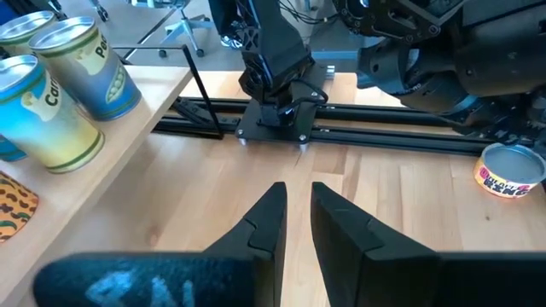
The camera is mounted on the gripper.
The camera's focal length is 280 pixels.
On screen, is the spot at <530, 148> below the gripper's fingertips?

No.

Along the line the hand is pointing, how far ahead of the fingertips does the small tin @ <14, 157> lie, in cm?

Something like 19.8 centimetres.

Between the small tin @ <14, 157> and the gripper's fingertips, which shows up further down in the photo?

The gripper's fingertips are further down in the photo.

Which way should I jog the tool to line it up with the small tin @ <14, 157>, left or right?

I'd say left.

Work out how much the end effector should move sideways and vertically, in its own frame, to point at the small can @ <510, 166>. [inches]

Move the gripper 10.9 inches to the right and 3.1 inches down.

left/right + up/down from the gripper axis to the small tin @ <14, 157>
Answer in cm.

Aligning the claw with the small tin @ <14, 157> in the gripper frame takes 31.3 centimetres to the left and 6.3 centimetres down.

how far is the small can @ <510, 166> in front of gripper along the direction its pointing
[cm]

Looks like 20.8 centimetres.

